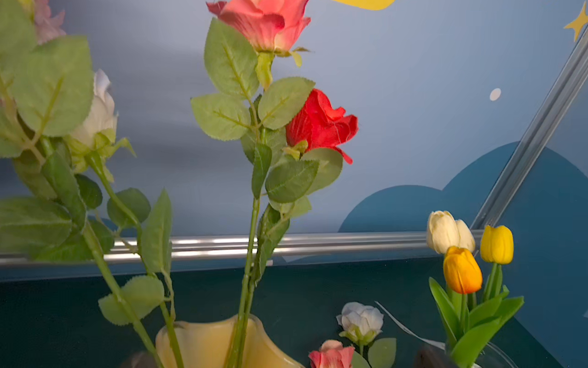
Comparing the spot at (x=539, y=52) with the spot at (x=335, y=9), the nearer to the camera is the spot at (x=335, y=9).
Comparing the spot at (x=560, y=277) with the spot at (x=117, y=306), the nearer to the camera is the spot at (x=117, y=306).
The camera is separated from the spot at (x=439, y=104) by 596 mm.
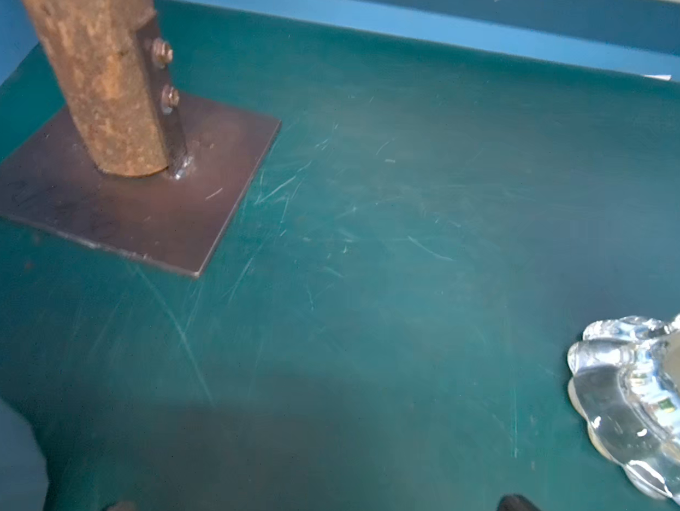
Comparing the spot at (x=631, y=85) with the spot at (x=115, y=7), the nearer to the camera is the spot at (x=115, y=7).
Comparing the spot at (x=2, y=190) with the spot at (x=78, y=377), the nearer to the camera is the spot at (x=78, y=377).
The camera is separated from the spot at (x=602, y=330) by 202 mm.
